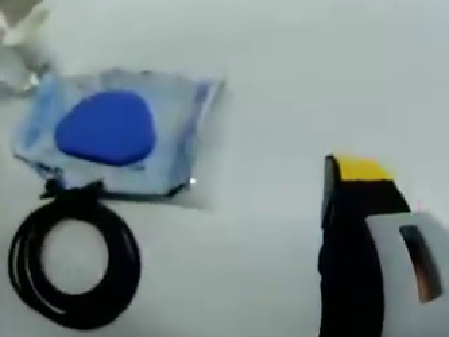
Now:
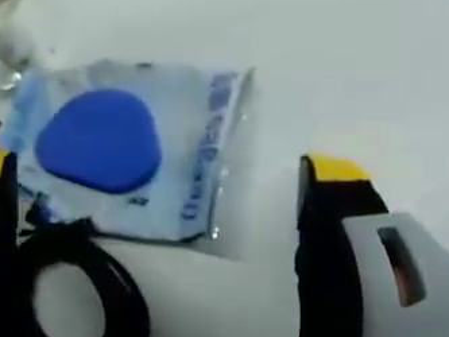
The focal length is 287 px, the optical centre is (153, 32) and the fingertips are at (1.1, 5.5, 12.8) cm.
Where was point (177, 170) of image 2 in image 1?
[167, 147]
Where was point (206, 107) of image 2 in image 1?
[192, 103]
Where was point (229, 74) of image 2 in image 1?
[209, 81]
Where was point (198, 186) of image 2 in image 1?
[182, 157]
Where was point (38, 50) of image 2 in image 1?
[58, 57]
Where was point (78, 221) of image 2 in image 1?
[90, 185]
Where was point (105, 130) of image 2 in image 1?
[114, 119]
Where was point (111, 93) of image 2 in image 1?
[119, 94]
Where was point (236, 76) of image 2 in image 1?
[214, 82]
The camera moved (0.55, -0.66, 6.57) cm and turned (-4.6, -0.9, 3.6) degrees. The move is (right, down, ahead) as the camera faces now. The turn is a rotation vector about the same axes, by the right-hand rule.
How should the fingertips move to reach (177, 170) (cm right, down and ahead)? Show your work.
Match in image 1: (167, 147)
Lens distortion: large, but it mostly cancels out here
Without the rotation = (167, 147) rotated by (4.6, 0.9, -3.6) degrees = (177, 120)
Shift in y = 120 - 170 = -50 px
Pixels from centre = 120 - 32 = 88 px
Depth = (focal length × move down - pixels from centre × move ahead) / shift = (287 × (-0.66) - 88 × 6.57) / (-50) = (-189.42 - 578.16) / (-50) = -767.58 / (-50) = 15.4 cm
Right of the camera ≈ 1.4 cm
Down from the camera ≈ 8.2 cm
Offset = (right, down, depth) - fingertips = (1.4, 8.2, 15.4) - (1.1, 5.5, 12.8) = (0.3, 2.7, 2.6) cm
Would the fingertips close on that exact spot? no
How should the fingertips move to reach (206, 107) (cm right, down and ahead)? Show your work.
Match in image 1: (192, 103)
Lens distortion: small
Without the rotation = (192, 103) rotated by (4.6, 0.9, -3.6) degrees = (200, 76)
Shift in y = 76 - 107 = -31 px
Pixels from centre = 76 - 32 = 44 px
Depth = (focal length × move down - pixels from centre × move ahead) / shift = (287 × (-0.66) - 44 × 6.57) / (-31) = (-189.42 - 289.08) / (-31) = -478.5 / (-31) = 15.4 cm
Right of the camera ≈ 3.0 cm
Down from the camera ≈ 4.2 cm
Offset = (right, down, depth) - fingertips = (3.0, 4.2, 15.4) - (1.1, 5.5, 12.8) = (1.9, -1.3, 2.6) cm
Would the fingertips close on that exact spot? no
